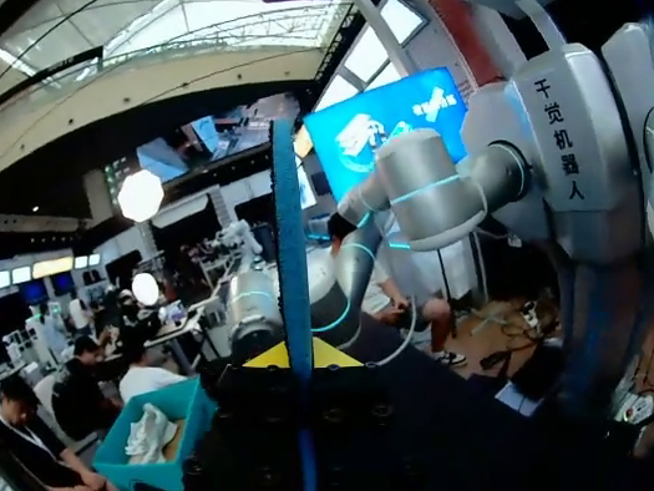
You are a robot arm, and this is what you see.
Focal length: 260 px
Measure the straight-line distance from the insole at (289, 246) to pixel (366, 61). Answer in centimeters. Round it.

It comes to 377 centimeters.

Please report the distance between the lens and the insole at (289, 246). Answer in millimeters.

About 83 millimeters from the camera.

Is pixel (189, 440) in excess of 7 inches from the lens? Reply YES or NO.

YES.

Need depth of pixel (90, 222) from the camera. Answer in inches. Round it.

Estimated at 172 inches.

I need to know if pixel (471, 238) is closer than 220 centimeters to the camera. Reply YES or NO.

YES.

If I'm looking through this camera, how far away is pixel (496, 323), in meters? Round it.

About 1.62 meters.

